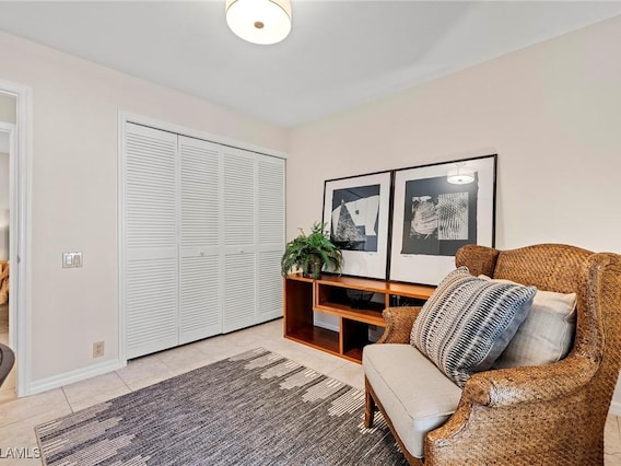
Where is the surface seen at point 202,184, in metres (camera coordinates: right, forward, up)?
(-1.08, 3.06, 0.49)

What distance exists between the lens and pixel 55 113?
2203 millimetres

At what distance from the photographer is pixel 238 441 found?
160 centimetres

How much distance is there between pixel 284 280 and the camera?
3.09m

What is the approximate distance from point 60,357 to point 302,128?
3.13 m

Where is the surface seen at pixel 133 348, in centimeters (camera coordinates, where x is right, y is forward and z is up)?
(-151, 261, -99)

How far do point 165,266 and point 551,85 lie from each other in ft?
10.9

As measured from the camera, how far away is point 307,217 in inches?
142

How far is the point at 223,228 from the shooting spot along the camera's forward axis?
3235 mm

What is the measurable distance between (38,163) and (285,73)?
1.92 m

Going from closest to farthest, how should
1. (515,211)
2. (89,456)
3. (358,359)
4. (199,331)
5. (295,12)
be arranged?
(89,456) < (295,12) < (515,211) < (358,359) < (199,331)

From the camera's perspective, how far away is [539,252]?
61.7 inches

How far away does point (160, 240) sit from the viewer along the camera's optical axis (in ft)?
9.08

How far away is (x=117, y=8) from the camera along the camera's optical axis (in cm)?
180

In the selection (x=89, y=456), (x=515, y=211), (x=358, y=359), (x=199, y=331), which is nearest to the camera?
(x=89, y=456)

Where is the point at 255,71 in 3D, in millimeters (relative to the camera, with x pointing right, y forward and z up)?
(-450, 2477, 1319)

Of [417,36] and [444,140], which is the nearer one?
[417,36]

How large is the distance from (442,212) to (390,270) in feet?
2.22

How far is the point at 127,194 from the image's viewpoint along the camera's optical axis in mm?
2554

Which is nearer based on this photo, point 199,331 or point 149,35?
point 149,35

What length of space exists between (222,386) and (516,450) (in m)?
1.79

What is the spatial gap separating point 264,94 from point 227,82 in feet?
1.17
